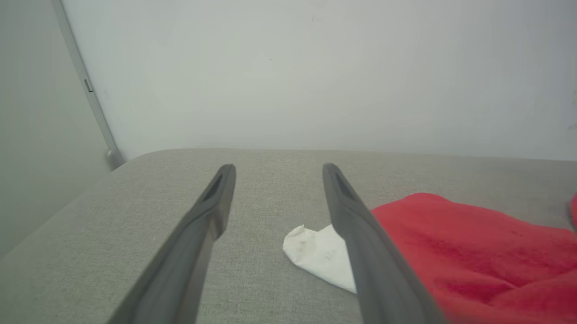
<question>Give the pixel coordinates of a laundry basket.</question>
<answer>laundry basket not visible</answer>
<question>What's the spatial distance between the spot at pixel (210, 120) and the spot at pixel (294, 89)? Answer in metres.</question>
<answer>approx. 0.268 m</answer>
<question>What distance is the spot at pixel (393, 31) from the camera at? Answer in metres.</question>
<answer>approx. 0.518 m</answer>
<question>I want to know how far the pale wall at (315, 67) is from the camera. Answer in metres.</question>
<answer>approx. 0.570 m</answer>
